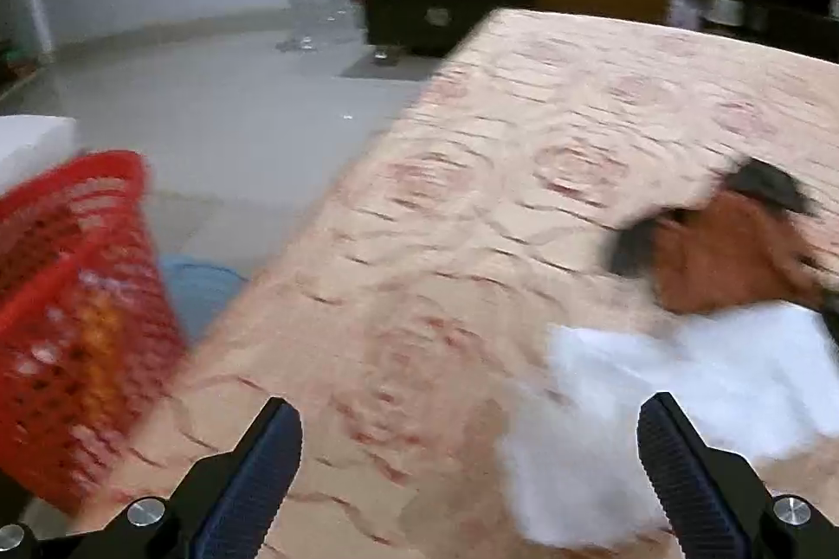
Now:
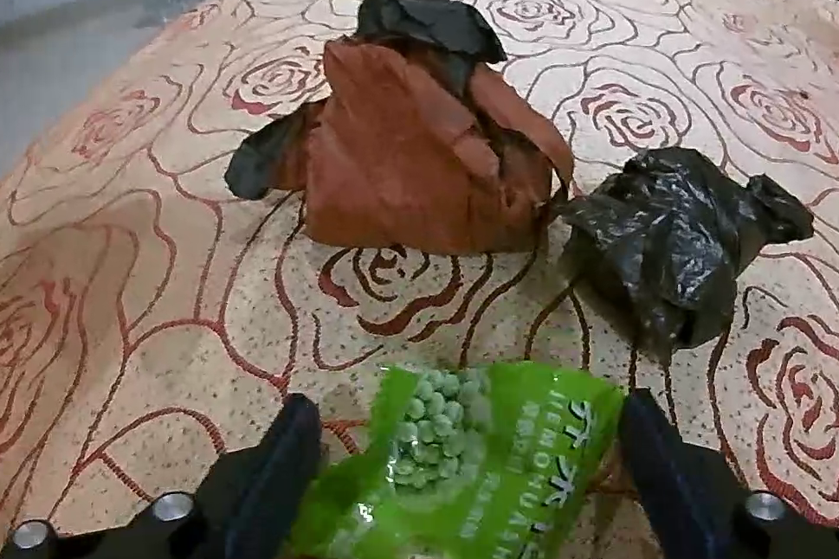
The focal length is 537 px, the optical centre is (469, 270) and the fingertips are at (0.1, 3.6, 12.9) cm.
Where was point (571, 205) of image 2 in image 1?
[834, 304]
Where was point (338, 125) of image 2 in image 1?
[706, 240]
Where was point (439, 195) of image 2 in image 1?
[767, 294]
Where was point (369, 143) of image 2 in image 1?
[727, 255]
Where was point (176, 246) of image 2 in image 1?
[562, 305]
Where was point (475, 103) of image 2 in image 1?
[792, 239]
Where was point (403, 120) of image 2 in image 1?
[748, 243]
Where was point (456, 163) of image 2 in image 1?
[782, 277]
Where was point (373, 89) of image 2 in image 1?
[738, 224]
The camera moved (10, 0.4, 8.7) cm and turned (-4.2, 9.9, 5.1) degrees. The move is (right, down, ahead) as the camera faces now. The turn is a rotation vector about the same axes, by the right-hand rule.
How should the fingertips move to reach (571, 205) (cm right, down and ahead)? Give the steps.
Match in image 1: (834, 304)
Lens distortion: too large to triangulate
Estimated depth ≈ 13.6 cm
Right of the camera = (x − centre x) × depth ÷ focal length = (571 − 469) × 13.6 ÷ 537 = 2.6 cm
Down from the camera = (y − centre y) × depth ÷ focal length = (205 − 270) × 13.6 ÷ 537 = -1.6 cm
From the fingertips = (right, down, depth) − fingertips = (2.6, -1.6, 13.6) − (0.1, 3.6, 12.9) = (2.5, -5.2, 0.7) cm
Would the fingertips close on that exact spot? no
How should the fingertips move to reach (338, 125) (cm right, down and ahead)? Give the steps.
Match in image 1: (706, 240)
Lens distortion: too large to triangulate
Estimated depth ≈ 14.6 cm
Right of the camera ≈ -3.8 cm
Down from the camera ≈ -4.1 cm
From the fingertips = (right, down, depth) − fingertips = (-3.8, -4.1, 14.6) − (0.1, 3.6, 12.9) = (-3.9, -7.7, 1.7) cm
Would the fingertips close on that exact spot? no
